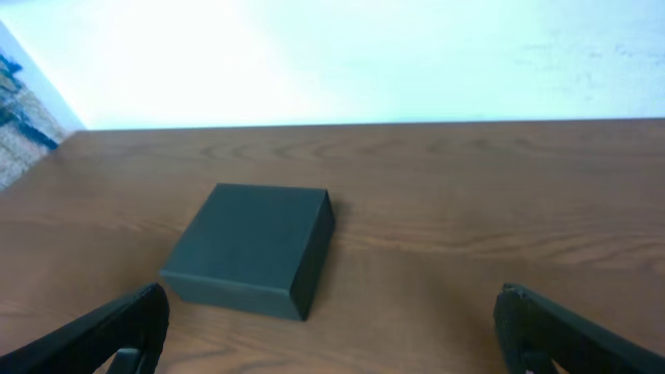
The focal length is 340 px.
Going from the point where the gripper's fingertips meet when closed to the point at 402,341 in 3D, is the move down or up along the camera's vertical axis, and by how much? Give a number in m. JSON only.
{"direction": "down", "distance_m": 0.163}

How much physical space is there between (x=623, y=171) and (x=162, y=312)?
0.711 m

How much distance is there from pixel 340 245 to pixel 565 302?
313 millimetres

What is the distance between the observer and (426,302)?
456 mm

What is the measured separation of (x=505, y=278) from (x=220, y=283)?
1.259 feet

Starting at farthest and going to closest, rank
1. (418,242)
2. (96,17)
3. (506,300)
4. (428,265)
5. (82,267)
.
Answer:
1. (96,17)
2. (82,267)
3. (418,242)
4. (428,265)
5. (506,300)

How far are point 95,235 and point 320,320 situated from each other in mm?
509

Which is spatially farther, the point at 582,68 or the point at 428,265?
the point at 582,68

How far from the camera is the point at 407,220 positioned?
22.11 inches

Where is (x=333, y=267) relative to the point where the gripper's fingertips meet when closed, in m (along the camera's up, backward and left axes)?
(-0.092, -0.428, -0.006)

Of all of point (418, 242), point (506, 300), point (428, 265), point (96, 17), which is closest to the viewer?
point (506, 300)

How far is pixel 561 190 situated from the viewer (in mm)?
550

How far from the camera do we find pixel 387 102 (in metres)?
0.759

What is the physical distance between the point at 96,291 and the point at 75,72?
66.8cm

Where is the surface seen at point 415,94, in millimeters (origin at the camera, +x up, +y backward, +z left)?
(198, -730, -186)

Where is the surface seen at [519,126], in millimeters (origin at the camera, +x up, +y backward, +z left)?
(122, -688, -390)

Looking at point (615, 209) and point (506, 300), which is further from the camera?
point (615, 209)

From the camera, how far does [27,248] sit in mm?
674

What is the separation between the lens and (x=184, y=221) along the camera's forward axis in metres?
0.653

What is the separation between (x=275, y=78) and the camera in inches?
30.80

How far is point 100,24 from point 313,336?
0.855 metres

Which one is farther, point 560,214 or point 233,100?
point 233,100

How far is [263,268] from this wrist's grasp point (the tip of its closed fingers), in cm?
36.3

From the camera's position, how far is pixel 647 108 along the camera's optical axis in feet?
2.104

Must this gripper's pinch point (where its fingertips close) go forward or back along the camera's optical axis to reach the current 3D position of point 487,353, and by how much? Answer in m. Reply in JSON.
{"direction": "forward", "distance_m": 0.303}

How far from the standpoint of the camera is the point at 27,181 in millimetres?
870

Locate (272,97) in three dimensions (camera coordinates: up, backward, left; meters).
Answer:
(0.214, -0.817, 0.137)
